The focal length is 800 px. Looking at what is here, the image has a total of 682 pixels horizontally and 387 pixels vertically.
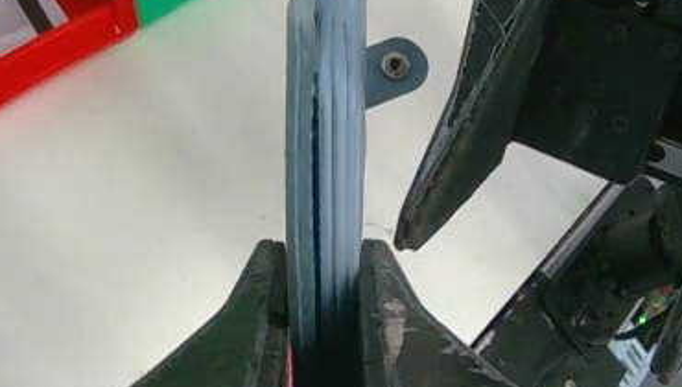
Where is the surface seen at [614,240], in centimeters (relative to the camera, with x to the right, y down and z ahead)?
(22.9, 3.9, 67.1)

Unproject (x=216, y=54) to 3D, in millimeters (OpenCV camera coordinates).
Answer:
(-90, -101, 571)

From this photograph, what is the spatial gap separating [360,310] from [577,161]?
15.3cm

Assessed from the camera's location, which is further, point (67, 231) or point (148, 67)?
point (148, 67)

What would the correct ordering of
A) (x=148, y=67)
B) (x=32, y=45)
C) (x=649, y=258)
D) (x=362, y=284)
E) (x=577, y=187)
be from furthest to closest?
(x=577, y=187), (x=649, y=258), (x=148, y=67), (x=32, y=45), (x=362, y=284)

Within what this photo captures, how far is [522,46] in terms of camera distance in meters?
0.21

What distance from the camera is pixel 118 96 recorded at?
1.721ft

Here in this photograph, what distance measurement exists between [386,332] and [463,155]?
0.11 metres

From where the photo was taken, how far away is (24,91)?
1.535ft

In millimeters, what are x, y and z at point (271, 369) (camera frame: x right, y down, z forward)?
(-8, 19, 90)

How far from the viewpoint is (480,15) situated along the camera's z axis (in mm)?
206

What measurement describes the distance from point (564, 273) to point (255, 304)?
1.950 feet

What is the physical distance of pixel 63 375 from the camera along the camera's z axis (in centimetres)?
45.7

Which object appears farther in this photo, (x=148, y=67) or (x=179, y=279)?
(x=148, y=67)

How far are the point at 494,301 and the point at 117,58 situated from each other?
1.110 feet

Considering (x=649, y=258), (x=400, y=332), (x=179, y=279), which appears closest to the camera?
(x=400, y=332)

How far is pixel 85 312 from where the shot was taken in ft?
1.55

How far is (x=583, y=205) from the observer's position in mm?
717

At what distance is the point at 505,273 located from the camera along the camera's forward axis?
64.0 cm

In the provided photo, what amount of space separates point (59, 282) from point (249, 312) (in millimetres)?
400

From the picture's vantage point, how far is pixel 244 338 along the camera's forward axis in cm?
9.6

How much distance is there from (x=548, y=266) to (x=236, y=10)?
32.8 centimetres
